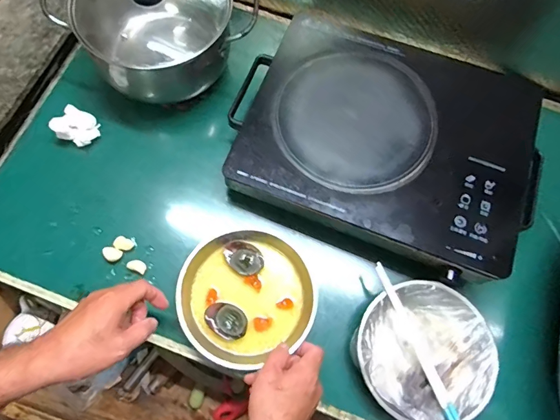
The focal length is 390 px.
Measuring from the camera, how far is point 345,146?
1.818 ft

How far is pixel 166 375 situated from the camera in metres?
0.63

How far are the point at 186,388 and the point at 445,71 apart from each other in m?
0.65

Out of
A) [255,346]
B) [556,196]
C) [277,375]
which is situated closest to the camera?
[277,375]

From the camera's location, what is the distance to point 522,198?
0.55 m

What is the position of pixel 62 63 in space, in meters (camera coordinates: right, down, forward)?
(-0.367, -0.248, 0.633)

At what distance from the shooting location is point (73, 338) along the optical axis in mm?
359

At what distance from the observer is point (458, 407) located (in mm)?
491

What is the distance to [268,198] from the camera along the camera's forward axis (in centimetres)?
53.5

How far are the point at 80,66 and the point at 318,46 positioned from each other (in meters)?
0.40

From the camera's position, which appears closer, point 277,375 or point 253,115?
point 277,375

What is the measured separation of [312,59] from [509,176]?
12.75 inches

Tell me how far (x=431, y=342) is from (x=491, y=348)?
72 mm

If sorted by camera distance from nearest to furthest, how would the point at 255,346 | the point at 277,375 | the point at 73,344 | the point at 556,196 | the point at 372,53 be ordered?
the point at 73,344 → the point at 277,375 → the point at 255,346 → the point at 372,53 → the point at 556,196

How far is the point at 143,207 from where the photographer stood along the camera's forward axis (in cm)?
57.2

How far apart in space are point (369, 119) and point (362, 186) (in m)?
0.11

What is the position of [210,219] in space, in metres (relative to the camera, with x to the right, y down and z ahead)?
(-0.105, 0.014, 0.581)

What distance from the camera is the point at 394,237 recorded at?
20.06 inches

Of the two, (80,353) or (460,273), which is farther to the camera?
(460,273)

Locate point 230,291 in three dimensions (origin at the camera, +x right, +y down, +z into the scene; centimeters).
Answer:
(-6.7, 11.0, 52.4)

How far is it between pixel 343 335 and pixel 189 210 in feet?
0.94

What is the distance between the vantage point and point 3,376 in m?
0.32
